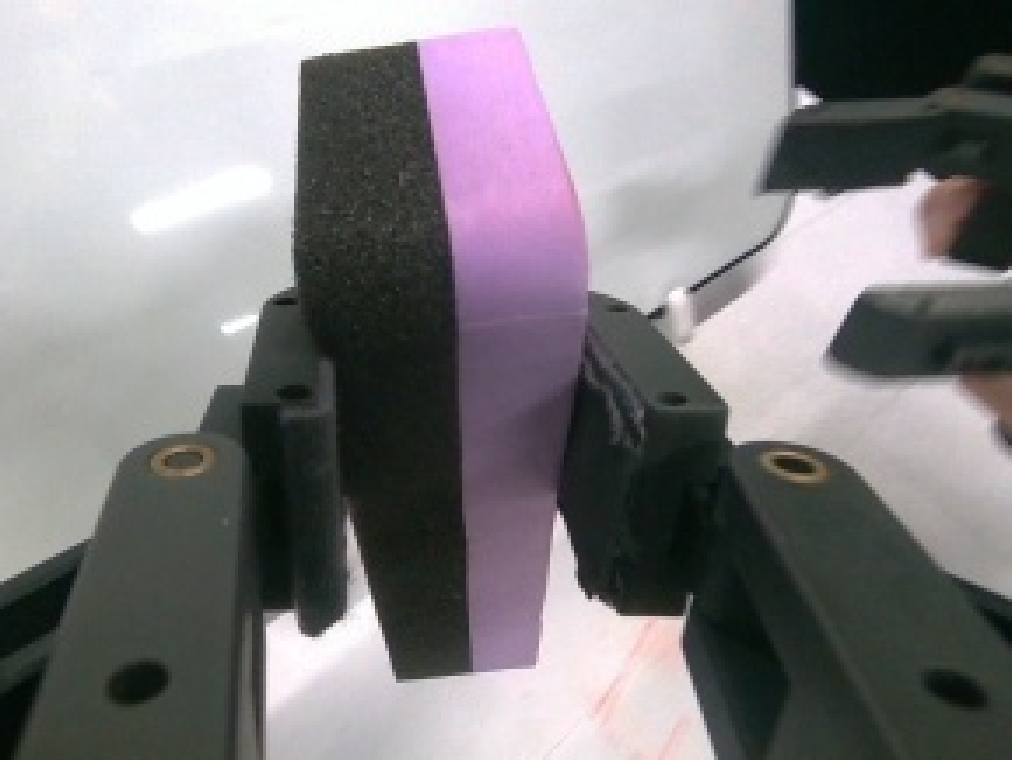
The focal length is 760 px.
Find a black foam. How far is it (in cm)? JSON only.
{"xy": [372, 250], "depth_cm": 8.5}
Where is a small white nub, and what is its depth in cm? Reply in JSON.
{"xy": [677, 306], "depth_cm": 29.6}
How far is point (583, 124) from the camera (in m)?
0.249
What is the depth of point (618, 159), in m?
0.264
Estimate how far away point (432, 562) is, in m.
0.115
